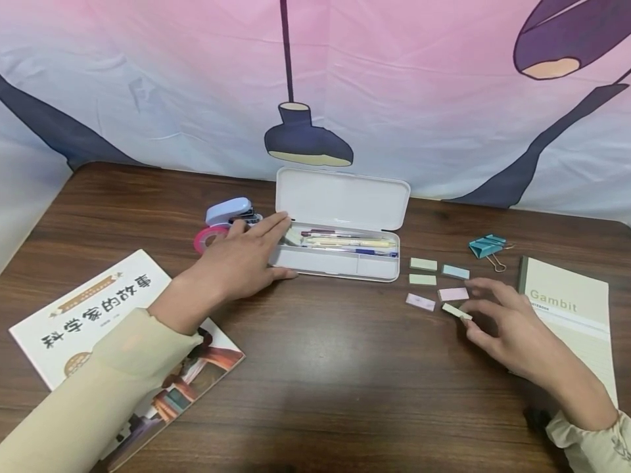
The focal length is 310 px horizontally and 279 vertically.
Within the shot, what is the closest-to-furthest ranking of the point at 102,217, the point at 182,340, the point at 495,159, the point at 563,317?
the point at 182,340 → the point at 495,159 → the point at 563,317 → the point at 102,217

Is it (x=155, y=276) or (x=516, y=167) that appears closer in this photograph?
(x=516, y=167)

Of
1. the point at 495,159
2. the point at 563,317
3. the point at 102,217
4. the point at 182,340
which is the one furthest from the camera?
the point at 102,217

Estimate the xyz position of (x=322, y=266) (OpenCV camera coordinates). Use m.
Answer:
(0.012, 0.049, 0.466)

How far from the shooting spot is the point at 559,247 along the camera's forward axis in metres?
0.484

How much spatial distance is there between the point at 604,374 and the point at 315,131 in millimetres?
529

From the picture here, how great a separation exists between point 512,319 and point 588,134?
255 millimetres

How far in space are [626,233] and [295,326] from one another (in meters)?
0.615

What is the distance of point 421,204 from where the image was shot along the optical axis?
0.547 meters

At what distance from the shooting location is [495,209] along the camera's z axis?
0.537 meters

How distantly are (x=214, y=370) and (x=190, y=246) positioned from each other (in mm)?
198

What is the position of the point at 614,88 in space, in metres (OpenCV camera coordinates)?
(0.282, -0.156, 0.257)

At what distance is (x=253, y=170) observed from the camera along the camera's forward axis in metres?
0.510

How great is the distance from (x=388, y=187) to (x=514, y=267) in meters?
0.257

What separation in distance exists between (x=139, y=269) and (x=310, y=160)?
0.288m

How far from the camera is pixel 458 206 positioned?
54.1 cm

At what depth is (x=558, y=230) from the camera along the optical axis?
0.503m

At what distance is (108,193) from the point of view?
545 mm

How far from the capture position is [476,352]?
1.340 ft

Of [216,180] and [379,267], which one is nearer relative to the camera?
[379,267]

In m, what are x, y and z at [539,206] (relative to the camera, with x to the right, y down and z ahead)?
(0.391, -0.059, 0.493)

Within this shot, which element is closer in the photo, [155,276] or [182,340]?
[182,340]

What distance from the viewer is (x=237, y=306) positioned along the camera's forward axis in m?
0.453
